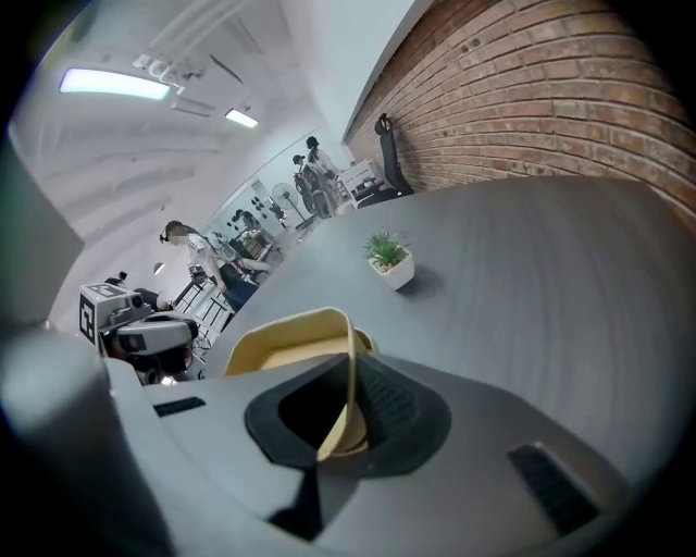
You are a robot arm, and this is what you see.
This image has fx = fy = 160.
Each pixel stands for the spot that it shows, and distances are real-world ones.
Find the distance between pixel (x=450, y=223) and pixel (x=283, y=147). 5.1 m.
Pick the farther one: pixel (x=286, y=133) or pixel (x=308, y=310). Pixel (x=286, y=133).
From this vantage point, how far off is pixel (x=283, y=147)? 3.6 m.
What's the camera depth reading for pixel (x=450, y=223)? 0.3 m.
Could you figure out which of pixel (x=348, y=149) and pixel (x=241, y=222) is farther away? Pixel (x=241, y=222).
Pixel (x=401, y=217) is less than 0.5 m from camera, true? Yes.
